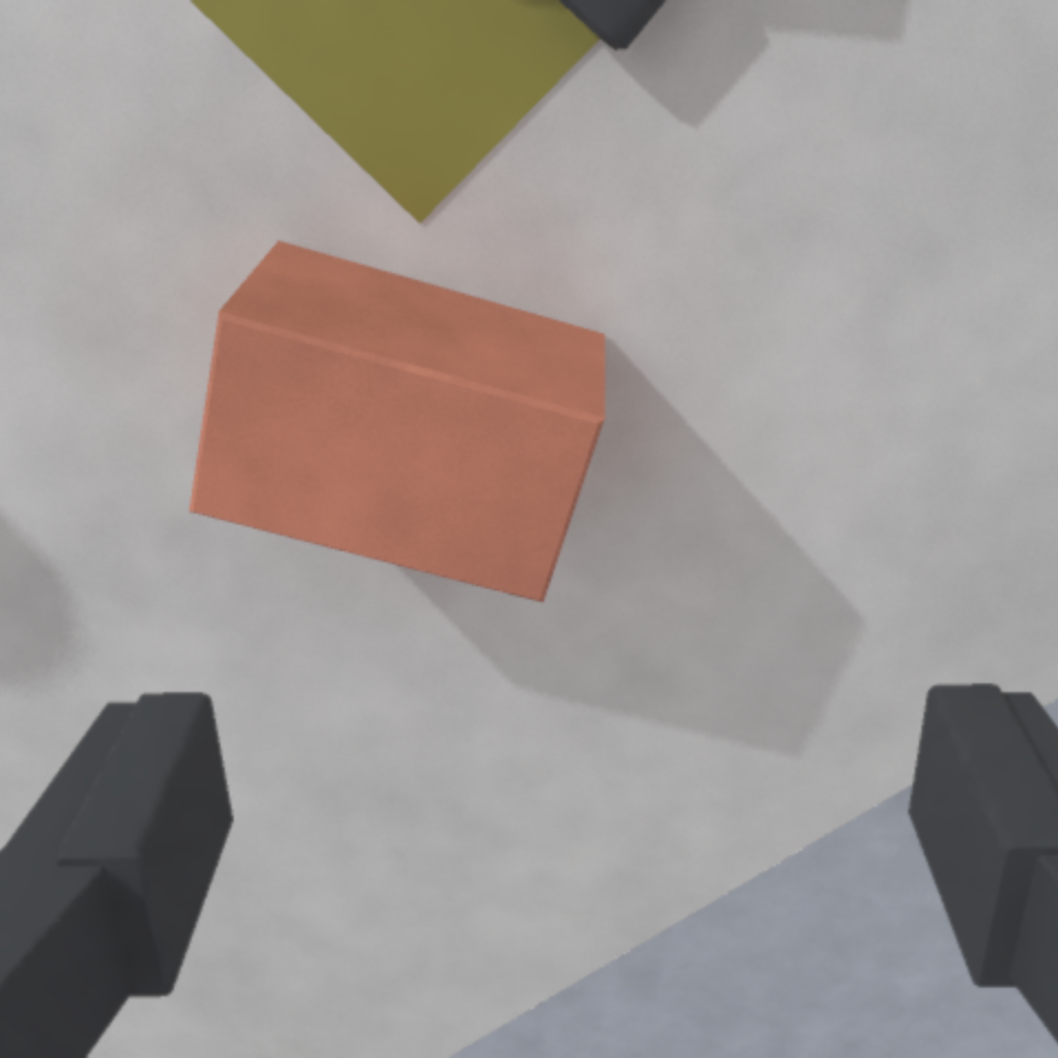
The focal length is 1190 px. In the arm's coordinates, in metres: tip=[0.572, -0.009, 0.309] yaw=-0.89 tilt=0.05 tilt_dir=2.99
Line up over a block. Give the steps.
Block: at (400, 422)
Spot straight below the gripper: (591, 226)
Gap right in the image ≈ -0.044 m
Gap up in the image ≈ -0.030 m
Image right, in the arm's axes = (cos(yaw), sin(yaw)) = (cos(-0.89), sin(-0.89)) = (0.629, -0.777)
Image up, in the arm's axes = (-sin(yaw), cos(yaw)) = (0.777, 0.629)
Move = gap right · image right + gap up · image up = -0.044 · (0.629, -0.777) + (-0.030) · (0.777, 0.629) = (-0.051, 0.015) m
Target = tip + move = (0.572, -0.009) + (-0.051, 0.015) = (0.521, 0.006) m
Length of the move = √((-0.051)² + 0.015²) = 0.053 m
Lined up already (within 0.02 m)? 0.053 ≥ 0.02, so no
